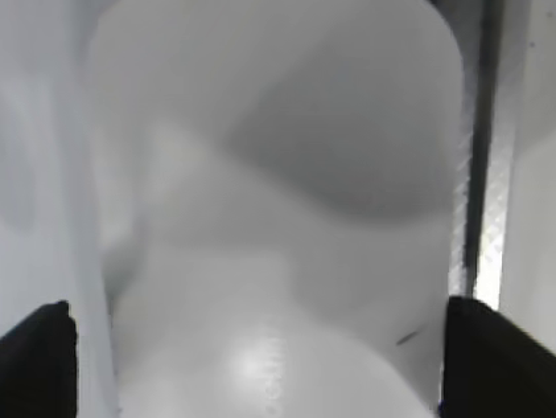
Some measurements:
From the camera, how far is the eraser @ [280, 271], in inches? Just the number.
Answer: 4.7
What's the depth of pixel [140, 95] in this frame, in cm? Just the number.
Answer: 11.2
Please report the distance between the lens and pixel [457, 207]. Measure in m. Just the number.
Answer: 0.146
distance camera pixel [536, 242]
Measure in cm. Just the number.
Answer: 15.5
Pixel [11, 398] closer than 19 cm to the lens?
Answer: yes
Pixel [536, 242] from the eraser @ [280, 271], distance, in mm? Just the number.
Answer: 71
